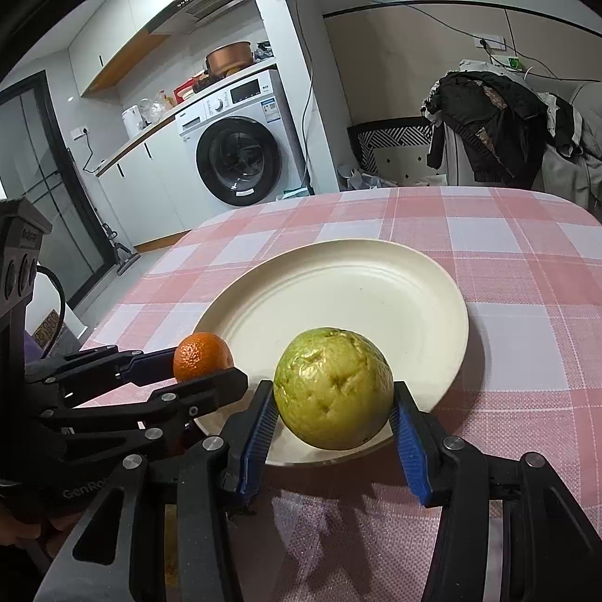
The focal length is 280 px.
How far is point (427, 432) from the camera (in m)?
0.081
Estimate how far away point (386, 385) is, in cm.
10.1
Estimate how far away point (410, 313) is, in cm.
19.8
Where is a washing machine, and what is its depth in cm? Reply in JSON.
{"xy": [222, 132], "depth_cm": 103.8}
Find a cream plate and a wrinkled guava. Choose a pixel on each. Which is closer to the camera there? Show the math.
Cream plate: at (384, 291), depth: about 22.1 cm
Wrinkled guava: at (333, 383), depth: about 9.4 cm
Compare the depths: 9.4 < 22.1
Closer: wrinkled guava
